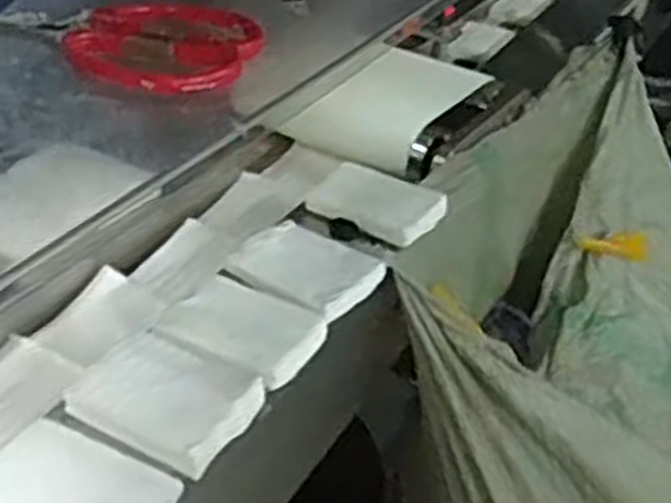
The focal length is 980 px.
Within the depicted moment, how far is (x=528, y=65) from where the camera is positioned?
189.0 cm

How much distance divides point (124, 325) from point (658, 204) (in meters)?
0.78

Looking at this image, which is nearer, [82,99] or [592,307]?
[82,99]

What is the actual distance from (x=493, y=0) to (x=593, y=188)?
1.111 ft

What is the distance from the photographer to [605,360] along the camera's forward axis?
1138mm

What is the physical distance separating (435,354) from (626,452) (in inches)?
9.63

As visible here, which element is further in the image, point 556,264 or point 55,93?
point 556,264

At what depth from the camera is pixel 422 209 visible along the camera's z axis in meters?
0.79

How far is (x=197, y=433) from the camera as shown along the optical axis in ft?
1.86

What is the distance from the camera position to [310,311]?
2.241 ft

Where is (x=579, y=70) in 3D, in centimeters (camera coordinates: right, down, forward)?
(30.8, -22.9, 122.3)

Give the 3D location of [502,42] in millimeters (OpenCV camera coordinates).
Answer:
(224, -280, 1293)

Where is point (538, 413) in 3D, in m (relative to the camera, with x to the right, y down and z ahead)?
(0.178, 0.141, 0.870)

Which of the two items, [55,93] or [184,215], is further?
[184,215]

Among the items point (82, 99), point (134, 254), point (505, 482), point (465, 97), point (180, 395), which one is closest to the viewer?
point (82, 99)

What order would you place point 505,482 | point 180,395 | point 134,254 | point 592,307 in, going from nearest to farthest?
point 180,395 → point 134,254 → point 505,482 → point 592,307

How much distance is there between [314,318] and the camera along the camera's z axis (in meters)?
0.68

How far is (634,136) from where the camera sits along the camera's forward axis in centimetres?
124.6

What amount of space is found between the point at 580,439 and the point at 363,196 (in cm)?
31.4

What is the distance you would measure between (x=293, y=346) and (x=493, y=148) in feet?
1.37

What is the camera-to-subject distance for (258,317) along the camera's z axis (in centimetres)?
67.5

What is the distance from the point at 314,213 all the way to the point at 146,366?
240mm

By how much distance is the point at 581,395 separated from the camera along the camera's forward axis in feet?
3.71
